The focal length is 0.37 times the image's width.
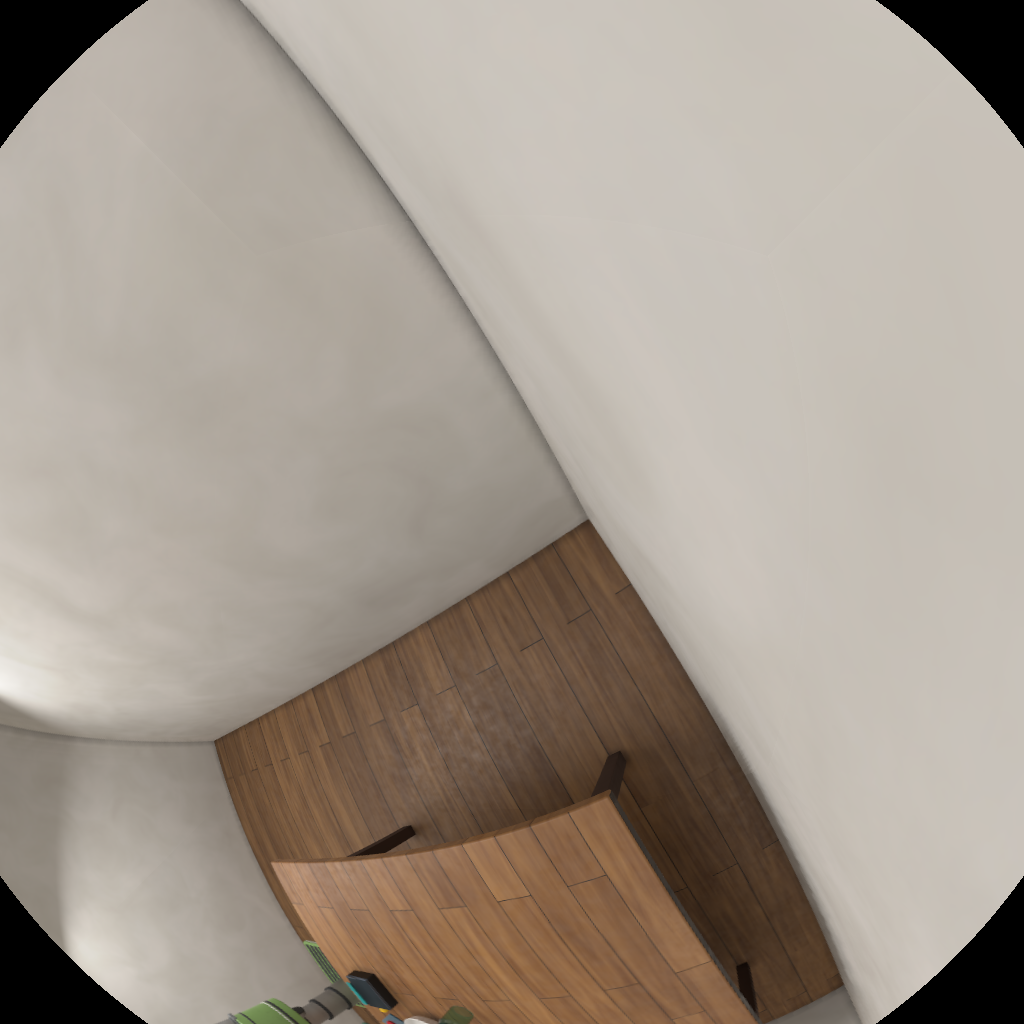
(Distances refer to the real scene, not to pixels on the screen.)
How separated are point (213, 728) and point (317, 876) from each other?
1879 millimetres

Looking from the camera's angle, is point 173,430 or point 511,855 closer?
point 173,430

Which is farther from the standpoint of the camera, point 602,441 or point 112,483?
point 112,483

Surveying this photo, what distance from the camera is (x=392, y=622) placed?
1594mm

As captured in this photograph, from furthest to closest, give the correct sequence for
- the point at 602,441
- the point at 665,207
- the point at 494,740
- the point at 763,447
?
the point at 494,740 → the point at 602,441 → the point at 763,447 → the point at 665,207

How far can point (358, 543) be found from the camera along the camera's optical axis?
100.4 centimetres

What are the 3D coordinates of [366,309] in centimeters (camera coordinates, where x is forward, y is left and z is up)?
(50.9, 23.0, 32.0)

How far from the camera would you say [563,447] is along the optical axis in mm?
703

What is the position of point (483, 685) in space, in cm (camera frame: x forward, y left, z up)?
(157.7, 12.8, -77.9)

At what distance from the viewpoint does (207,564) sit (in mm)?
742

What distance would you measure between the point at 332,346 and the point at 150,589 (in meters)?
0.846

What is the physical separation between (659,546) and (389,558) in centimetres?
95.3

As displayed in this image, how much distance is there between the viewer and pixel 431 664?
1695 mm

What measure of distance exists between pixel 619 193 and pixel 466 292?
476mm

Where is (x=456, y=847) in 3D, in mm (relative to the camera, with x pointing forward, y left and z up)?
(677, 139, -838)

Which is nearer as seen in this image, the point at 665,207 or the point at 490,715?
the point at 665,207

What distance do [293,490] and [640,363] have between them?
791 millimetres

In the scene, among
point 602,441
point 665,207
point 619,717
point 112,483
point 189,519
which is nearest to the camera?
point 665,207

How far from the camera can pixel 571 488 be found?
1.345 metres

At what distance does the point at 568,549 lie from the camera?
1652mm

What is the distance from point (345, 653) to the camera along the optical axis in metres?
1.657

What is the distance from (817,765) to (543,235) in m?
0.364

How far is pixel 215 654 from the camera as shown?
3.561ft
